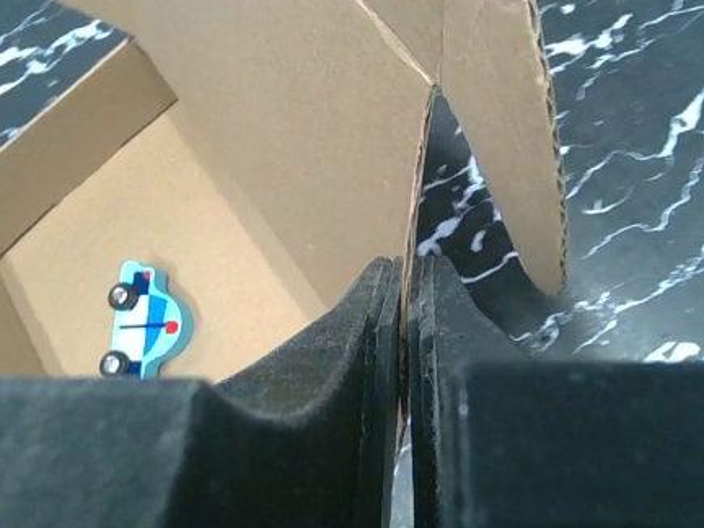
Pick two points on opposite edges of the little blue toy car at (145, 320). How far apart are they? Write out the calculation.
Physical span ≈ 4.5 cm
Edge pixels: (115, 317), (193, 327)
Span in the image = √((193 − 115)² + (327 − 317)²) = 79 px
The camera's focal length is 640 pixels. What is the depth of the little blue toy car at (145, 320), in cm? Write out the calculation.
Distance = focal length × physical span ÷ span in the image = 640 × 4.5 ÷ 79 = 36.5 cm
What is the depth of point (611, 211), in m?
0.341
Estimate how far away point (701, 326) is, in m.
0.314
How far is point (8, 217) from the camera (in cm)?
40.5
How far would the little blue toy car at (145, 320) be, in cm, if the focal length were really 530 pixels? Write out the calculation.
Distance = focal length × physical span ÷ span in the image = 530 × 4.5 ÷ 79 = 30.2 cm
